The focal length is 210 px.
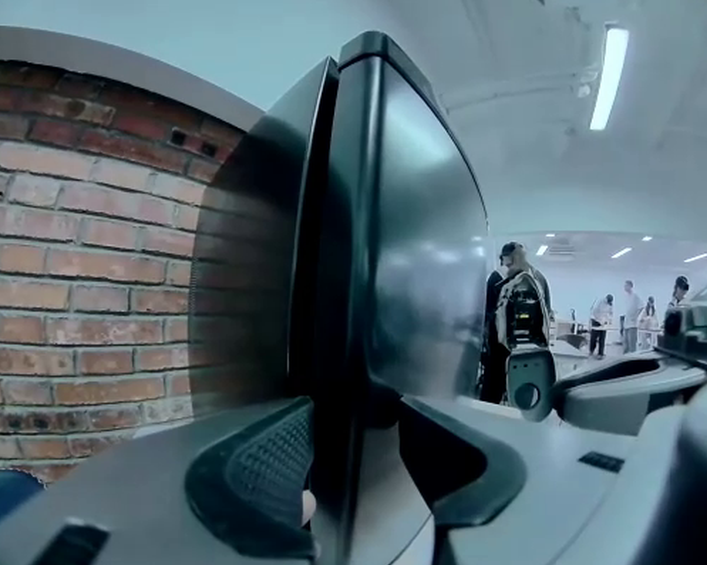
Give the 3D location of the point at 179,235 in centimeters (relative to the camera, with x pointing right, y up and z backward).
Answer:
(-36.7, 10.2, -37.9)

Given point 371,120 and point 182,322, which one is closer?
point 371,120

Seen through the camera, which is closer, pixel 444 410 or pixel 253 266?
pixel 444 410

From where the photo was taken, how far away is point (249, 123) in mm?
397

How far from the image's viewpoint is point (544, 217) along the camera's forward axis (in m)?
2.303

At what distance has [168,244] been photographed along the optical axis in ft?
1.185

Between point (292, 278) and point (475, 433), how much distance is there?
3.84 inches

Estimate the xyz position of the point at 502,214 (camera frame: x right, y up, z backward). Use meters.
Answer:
(2.094, 0.975, -2.605)

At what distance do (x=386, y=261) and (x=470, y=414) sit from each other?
7.1 cm

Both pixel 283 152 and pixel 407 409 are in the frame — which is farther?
pixel 283 152

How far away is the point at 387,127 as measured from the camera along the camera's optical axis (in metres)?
0.094

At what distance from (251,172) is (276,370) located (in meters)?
0.136

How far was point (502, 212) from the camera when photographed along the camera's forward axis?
8.524 ft

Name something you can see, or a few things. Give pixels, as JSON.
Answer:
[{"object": "brick wall", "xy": [51, 279]}, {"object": "ceiling strip light", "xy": [608, 73]}]

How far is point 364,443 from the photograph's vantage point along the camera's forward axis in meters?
0.084

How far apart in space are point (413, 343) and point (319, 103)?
0.480 ft

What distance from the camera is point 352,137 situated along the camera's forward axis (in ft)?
0.300

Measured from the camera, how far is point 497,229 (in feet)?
8.815
